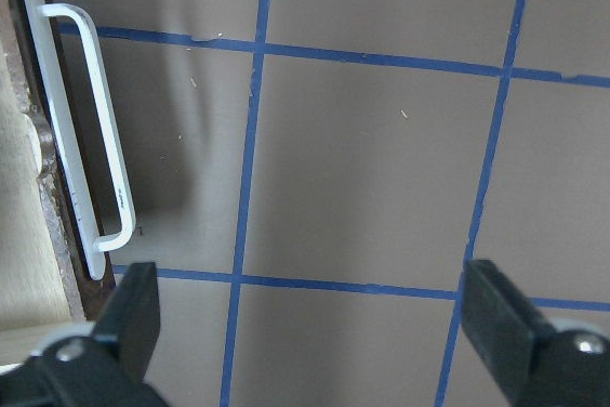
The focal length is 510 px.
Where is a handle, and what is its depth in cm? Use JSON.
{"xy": [96, 244], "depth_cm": 35.1}
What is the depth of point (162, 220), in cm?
51.0
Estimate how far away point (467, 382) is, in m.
0.56
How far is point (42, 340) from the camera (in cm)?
44.3
